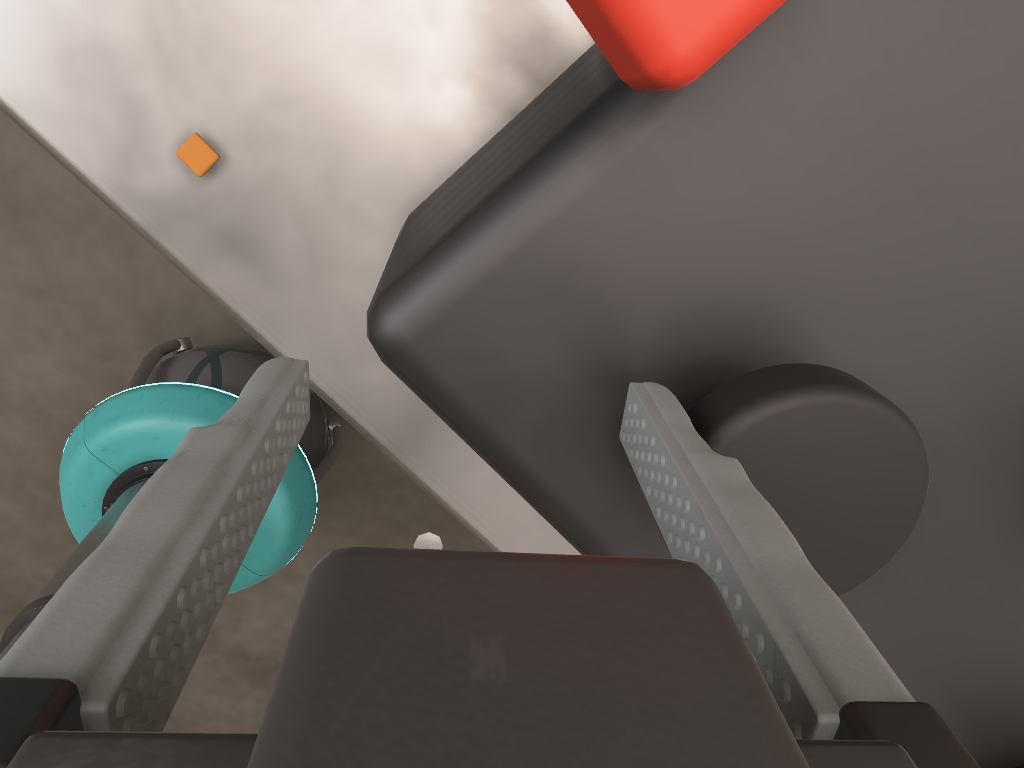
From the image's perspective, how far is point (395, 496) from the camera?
1.41 metres

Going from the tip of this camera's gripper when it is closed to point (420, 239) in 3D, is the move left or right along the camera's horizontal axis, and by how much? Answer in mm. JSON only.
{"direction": "left", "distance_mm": 20}

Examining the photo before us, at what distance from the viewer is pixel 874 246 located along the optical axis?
0.612ft

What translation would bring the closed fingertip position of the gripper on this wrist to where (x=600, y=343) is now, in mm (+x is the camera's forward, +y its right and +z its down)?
(23, 37, -16)

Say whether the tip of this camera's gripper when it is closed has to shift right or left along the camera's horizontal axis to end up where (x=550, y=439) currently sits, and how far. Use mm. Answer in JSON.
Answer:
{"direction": "right", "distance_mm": 23}

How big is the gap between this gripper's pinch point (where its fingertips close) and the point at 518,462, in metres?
0.04

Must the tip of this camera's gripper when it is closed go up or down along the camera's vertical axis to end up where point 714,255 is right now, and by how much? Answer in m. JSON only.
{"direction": "up", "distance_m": 0.041}

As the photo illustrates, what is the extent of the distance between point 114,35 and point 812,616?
1.207 feet

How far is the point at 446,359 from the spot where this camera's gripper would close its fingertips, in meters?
0.03

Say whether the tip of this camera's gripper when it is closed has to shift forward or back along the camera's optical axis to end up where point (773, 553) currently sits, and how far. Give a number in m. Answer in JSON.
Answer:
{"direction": "back", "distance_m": 0.062}

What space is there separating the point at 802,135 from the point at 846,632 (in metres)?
0.13

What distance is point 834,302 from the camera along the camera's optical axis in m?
0.19

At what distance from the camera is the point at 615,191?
17.4 cm

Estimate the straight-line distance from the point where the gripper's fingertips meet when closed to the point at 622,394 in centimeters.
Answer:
5.4

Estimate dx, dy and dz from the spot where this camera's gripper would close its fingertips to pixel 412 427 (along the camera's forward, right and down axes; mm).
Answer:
(229, -50, 23)

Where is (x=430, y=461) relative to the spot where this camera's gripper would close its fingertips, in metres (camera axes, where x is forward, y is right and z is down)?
(0.240, -0.041, 0.045)

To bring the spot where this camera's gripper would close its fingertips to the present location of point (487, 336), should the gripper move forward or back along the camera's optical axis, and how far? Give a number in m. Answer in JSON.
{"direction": "forward", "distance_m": 0.020}

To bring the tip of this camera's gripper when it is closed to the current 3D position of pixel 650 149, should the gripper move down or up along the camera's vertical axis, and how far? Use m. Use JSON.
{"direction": "up", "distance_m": 0.066}

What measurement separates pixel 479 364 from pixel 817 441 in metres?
0.09

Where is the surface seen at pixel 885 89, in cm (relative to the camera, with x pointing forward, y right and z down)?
(17.0, 9.8, -7.7)
